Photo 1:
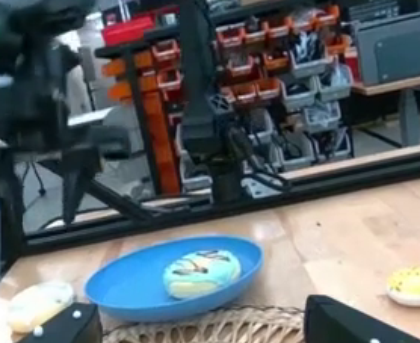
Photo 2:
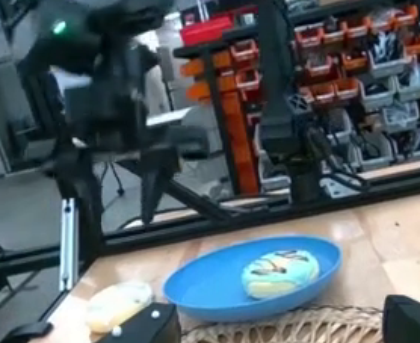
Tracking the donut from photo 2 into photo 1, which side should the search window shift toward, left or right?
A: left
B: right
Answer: A
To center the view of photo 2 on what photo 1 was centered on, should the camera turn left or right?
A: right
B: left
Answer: A
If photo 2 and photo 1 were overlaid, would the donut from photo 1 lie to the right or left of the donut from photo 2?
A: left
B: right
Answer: A
